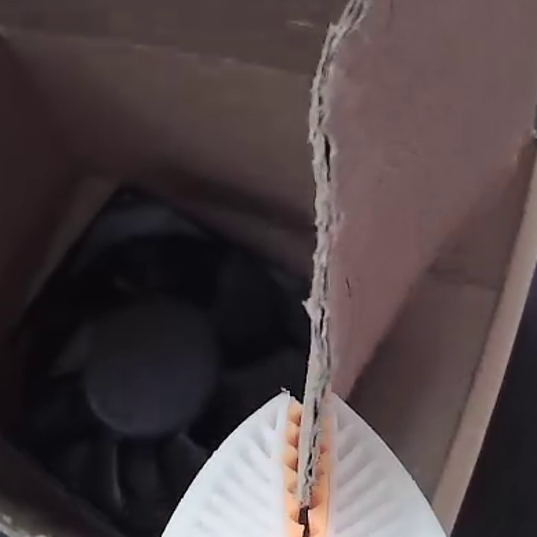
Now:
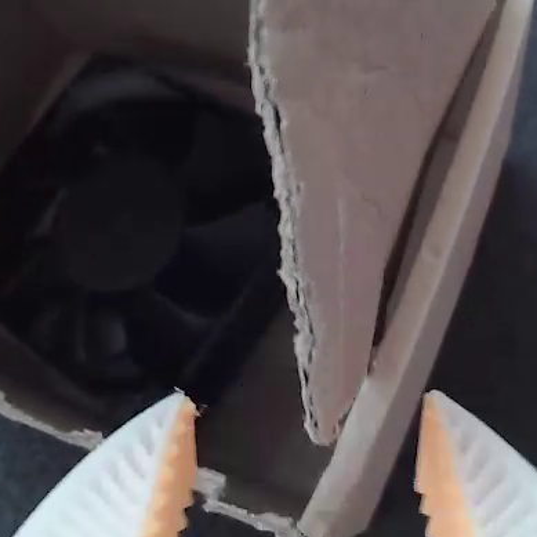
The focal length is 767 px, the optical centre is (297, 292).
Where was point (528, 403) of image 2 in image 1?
out of view
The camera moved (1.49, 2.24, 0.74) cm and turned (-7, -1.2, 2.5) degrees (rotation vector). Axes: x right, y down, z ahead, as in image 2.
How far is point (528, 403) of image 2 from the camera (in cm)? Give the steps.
In image 1: out of view, so can't triangulate
Depth ≈ 20.7 cm
